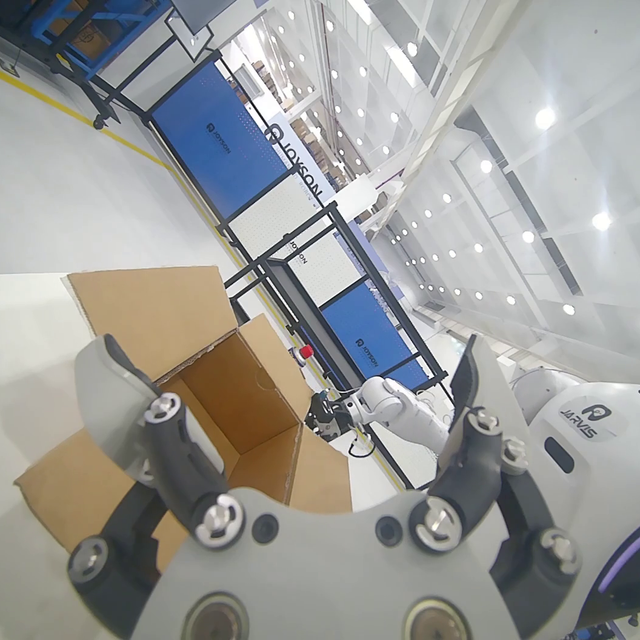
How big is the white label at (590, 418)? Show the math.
True span ≈ 8.2 cm
Endpoints: (567, 402), (616, 436)
Apparent span = sqrt((616 - 567)^2 + (436 - 402)^2) = 60 px
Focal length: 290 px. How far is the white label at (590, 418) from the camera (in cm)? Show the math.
Distance = focal length * true span / apparent span = 290 * 8.2 / 60 = 39.6 cm
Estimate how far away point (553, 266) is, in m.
5.037
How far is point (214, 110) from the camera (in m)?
2.964
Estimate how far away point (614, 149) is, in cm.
313.3
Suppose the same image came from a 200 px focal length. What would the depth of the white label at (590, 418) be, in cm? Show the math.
Distance = focal length * true span / apparent span = 200 * 8.2 / 60 = 27.3 cm
